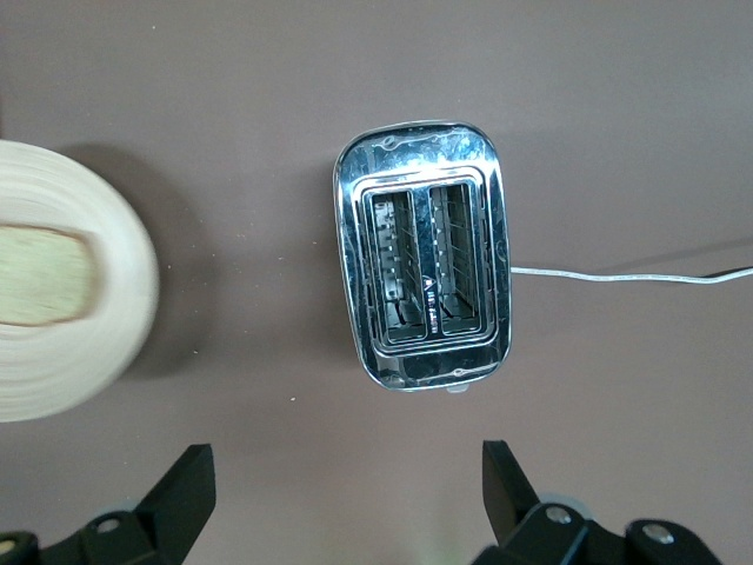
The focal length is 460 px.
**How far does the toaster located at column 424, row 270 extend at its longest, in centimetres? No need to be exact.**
About 26 centimetres

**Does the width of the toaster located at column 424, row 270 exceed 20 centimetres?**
No

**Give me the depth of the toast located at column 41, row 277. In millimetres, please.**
About 553 millimetres

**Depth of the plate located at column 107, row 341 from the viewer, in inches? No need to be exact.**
About 23 inches

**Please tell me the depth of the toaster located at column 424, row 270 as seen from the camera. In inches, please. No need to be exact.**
About 17 inches

